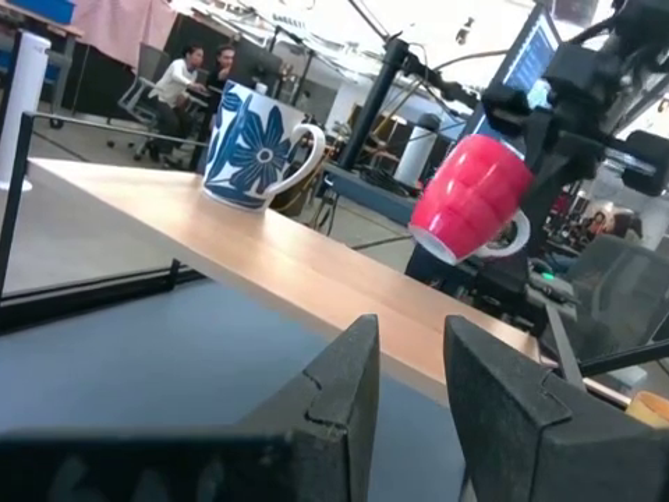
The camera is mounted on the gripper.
If the blue-flowered mug at <261, 127> stays put and the red mug at <468, 204> is nudged sideways toward it, is the red mug at <468, 204> nudged left or right?
=> Left.
If the red mug at <468, 204> tows the blue-flowered mug at <261, 127> behind it, which way is the pair heading in the image, right or left?
=> Right.
